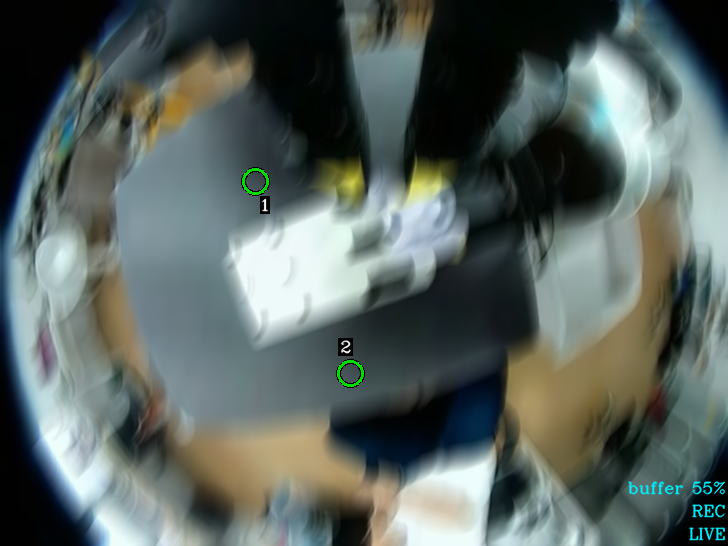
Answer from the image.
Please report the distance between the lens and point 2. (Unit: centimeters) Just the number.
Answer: 37.4
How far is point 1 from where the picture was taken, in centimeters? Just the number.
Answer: 33.1
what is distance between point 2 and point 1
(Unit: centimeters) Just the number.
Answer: 35.2
